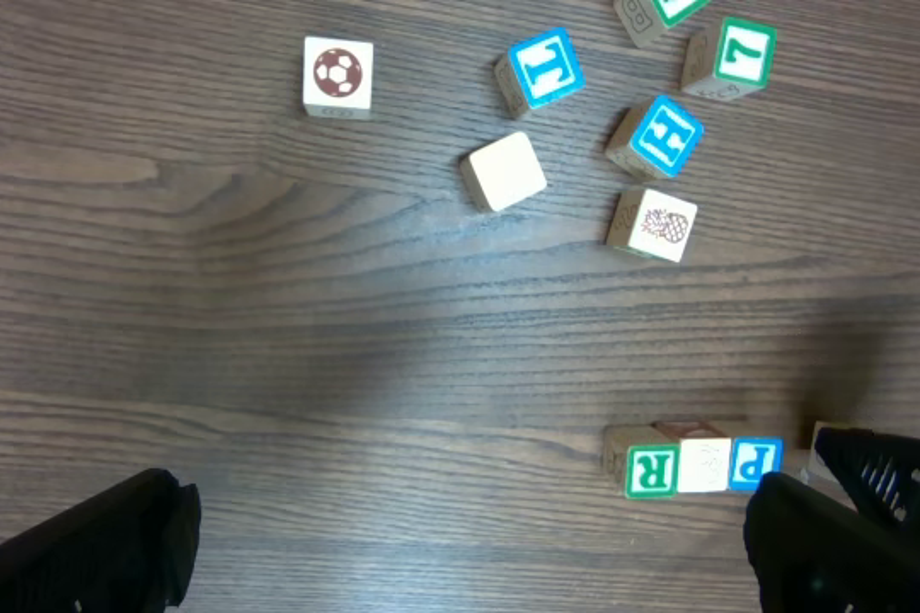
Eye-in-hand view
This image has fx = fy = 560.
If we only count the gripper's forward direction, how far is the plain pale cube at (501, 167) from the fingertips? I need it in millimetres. 196 mm
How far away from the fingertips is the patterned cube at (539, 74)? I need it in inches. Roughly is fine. 9 in
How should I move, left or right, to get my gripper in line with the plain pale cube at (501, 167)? Right
